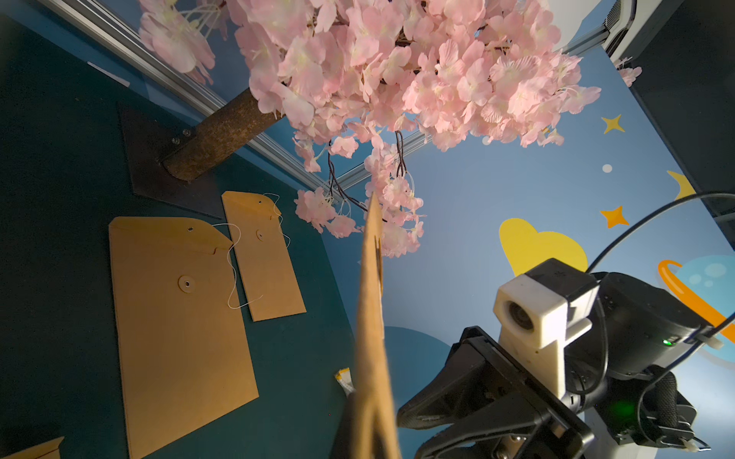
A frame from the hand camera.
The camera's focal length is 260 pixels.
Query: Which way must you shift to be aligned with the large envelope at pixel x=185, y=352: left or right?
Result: left
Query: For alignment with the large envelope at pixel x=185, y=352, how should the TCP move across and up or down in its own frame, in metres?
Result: left 0.217 m and down 0.159 m
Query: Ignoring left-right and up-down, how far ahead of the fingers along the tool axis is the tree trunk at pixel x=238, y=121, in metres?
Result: 0.323 m
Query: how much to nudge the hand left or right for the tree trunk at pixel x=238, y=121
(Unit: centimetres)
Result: left 16.8 cm
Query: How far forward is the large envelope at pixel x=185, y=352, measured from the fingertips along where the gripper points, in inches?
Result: 6.5 in
